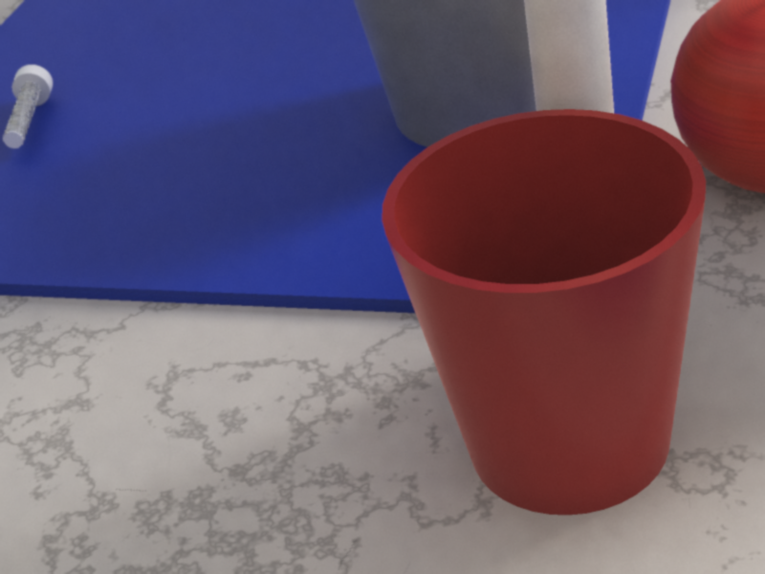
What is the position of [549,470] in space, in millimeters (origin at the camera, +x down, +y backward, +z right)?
(46, -354, 41)

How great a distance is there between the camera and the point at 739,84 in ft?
1.400

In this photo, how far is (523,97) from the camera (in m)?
0.492

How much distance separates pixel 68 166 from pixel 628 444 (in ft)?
0.902

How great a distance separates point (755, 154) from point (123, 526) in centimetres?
21.7

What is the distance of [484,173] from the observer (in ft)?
1.222

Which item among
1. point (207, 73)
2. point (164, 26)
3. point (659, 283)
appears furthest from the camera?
point (164, 26)

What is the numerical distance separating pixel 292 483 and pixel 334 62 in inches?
9.13

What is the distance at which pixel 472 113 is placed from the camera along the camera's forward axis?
49.2cm

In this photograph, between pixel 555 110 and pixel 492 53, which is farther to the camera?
pixel 492 53

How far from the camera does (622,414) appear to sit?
34.3 cm

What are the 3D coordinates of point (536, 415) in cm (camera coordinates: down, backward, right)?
(3.1, -34.0, 3.7)

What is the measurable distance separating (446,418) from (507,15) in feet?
0.468

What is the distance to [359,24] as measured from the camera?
0.598 meters

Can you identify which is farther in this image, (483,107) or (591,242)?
(483,107)

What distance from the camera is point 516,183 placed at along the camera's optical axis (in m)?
0.376

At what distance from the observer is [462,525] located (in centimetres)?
37.0

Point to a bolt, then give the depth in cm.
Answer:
(28, 97), 57.0 cm
